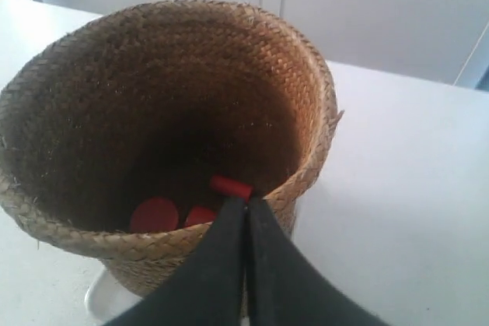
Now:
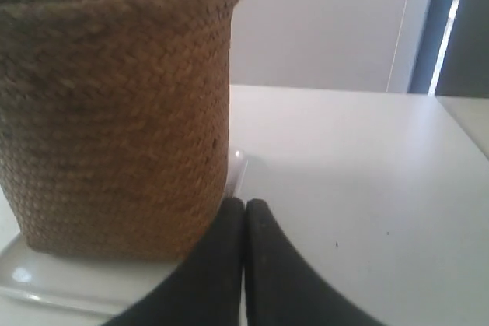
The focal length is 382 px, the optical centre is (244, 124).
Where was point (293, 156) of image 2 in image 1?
[353, 190]
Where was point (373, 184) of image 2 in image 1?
[428, 247]
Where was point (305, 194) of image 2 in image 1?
[359, 248]
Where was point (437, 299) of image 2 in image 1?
out of view
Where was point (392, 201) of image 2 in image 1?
[442, 273]
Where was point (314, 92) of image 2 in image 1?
[389, 88]
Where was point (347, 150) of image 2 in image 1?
[410, 190]
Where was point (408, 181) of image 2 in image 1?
[464, 248]
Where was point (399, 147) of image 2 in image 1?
[467, 195]
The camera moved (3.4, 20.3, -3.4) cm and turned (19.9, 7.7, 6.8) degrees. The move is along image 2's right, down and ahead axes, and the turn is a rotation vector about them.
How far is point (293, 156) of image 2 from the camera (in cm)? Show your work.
Match in image 1: (353, 190)
Lens distortion: small
With the camera's turn undone = (353, 190) rotated by (-19.9, -7.7, -6.8) degrees = (325, 324)
Shift in y = 324 - 156 = 168 px
Pixels from centre = 324 - 124 = 200 px
Depth = (focal length * move down - pixels from centre * move ahead) / shift = (382 * 20.3 - 200 * (-3.4)) / 168 = (7754.6 - (-680)) / 168 = 8434.6 / 168 = 50.2 cm
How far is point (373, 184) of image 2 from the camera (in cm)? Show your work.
Match in image 1: (428, 247)
Lens distortion: small
With the camera's turn undone = (428, 247) rotated by (-19.9, -7.7, -6.8) degrees = (418, 380)
Shift in y = 380 - 184 = 196 px
Pixels from centre = 380 - 124 = 256 px
Depth = (focal length * move down - pixels from centre * move ahead) / shift = (382 * 20.3 - 256 * (-3.4)) / 196 = (7754.6 - (-870.4)) / 196 = 8625 / 196 = 44.0 cm
